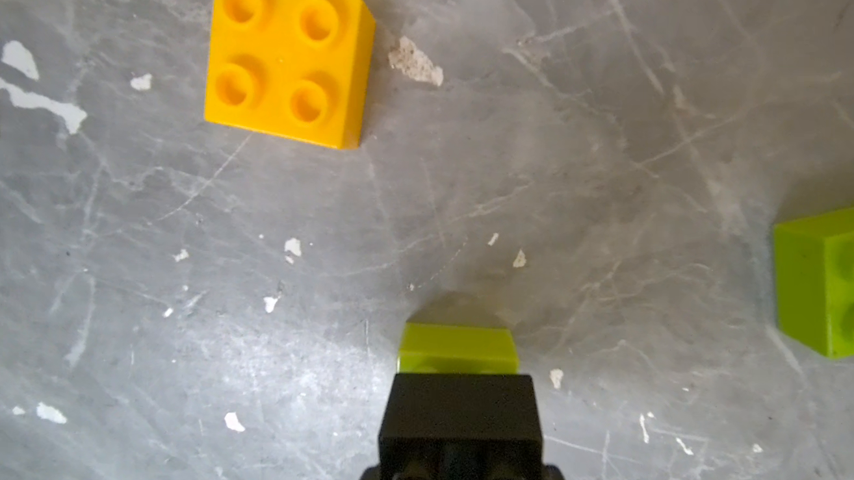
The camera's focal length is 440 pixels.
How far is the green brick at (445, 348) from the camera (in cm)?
11.7
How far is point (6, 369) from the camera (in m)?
0.130
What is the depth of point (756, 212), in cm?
12.8
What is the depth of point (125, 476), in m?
0.137
